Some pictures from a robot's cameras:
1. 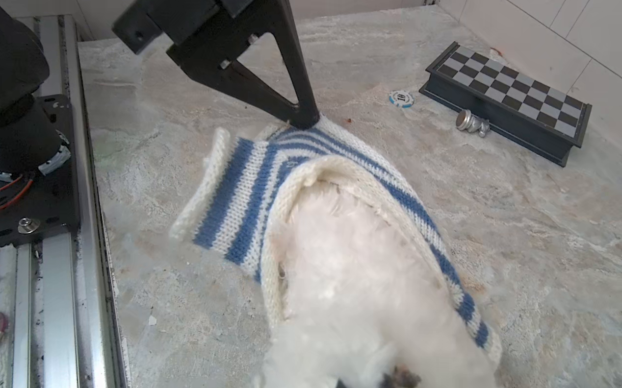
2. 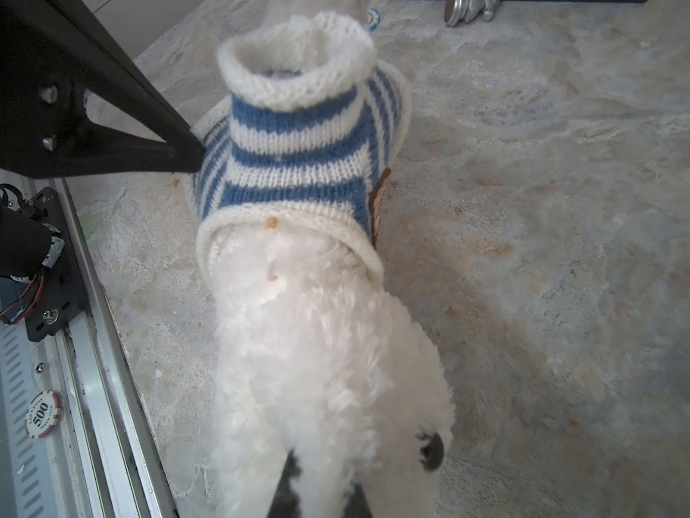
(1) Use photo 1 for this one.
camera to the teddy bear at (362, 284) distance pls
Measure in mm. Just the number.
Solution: 111
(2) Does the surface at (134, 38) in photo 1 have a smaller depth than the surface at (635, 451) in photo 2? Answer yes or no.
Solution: Yes.
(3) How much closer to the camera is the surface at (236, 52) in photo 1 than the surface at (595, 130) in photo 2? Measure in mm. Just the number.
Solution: 88
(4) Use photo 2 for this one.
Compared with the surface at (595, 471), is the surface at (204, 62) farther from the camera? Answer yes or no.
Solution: Yes.
